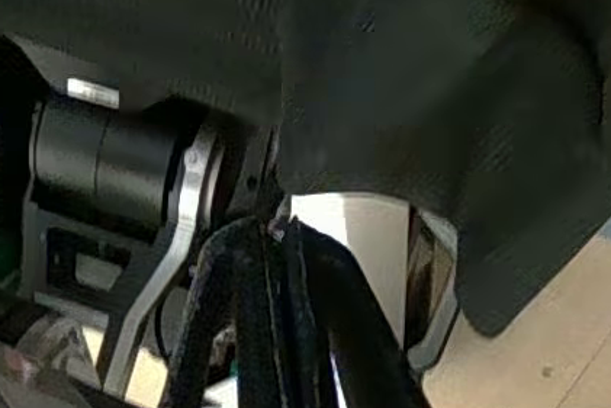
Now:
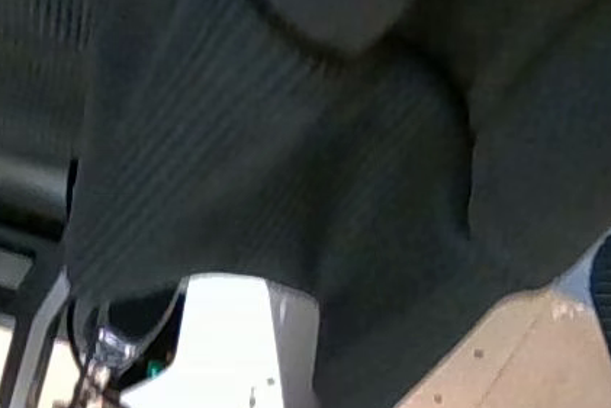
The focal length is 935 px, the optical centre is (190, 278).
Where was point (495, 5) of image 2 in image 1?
out of view
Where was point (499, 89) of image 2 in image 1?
out of view
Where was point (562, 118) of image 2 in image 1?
out of view
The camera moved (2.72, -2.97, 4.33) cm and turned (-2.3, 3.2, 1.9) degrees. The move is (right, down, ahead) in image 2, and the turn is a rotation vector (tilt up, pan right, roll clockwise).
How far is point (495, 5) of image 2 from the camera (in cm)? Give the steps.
In image 1: out of view, so can't triangulate
Depth: about 14.4 cm
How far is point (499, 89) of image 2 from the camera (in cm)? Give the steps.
In image 1: out of view, so can't triangulate
Depth: about 14.6 cm
